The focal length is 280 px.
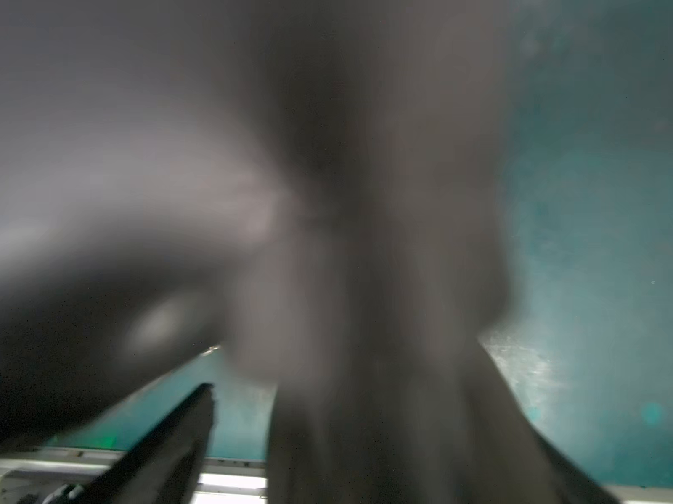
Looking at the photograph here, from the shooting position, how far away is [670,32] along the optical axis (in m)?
0.20

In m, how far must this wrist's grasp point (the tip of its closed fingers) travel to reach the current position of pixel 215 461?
0.27

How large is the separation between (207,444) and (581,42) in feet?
1.11

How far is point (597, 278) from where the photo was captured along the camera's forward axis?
21.8cm

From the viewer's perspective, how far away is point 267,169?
0.26m

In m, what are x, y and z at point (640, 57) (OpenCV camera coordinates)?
(0.231, -0.138, 0.205)

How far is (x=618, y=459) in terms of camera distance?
0.728ft

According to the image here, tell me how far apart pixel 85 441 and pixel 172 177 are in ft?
0.93

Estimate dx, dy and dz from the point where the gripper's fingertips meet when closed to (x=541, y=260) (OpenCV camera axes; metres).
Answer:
(0.165, -0.042, 0.129)

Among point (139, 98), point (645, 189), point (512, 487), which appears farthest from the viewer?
point (139, 98)

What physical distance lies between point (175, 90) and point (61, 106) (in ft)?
0.44

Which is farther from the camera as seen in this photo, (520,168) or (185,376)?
(185,376)

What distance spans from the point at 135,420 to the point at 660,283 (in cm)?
48.6

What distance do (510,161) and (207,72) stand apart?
0.28 m

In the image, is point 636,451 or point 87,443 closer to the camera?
point 636,451

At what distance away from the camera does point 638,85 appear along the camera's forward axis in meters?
0.21

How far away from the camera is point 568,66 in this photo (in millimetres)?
215

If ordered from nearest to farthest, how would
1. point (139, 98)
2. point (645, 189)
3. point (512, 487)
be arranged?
point (512, 487), point (645, 189), point (139, 98)

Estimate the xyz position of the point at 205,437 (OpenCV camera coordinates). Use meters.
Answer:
(-0.045, 0.059, 0.098)

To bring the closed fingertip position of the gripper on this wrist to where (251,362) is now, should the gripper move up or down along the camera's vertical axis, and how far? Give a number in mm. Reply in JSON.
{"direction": "down", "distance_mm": 50}

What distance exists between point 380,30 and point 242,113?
141mm

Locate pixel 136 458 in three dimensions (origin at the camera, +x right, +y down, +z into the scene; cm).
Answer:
(-4.6, 4.5, 6.7)

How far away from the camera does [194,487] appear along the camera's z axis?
91 mm

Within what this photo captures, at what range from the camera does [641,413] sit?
0.714ft

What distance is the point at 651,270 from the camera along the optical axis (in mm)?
211

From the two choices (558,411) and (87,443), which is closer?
(558,411)

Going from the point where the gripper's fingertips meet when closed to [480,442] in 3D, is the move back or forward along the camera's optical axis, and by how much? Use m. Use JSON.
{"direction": "forward", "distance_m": 0.124}
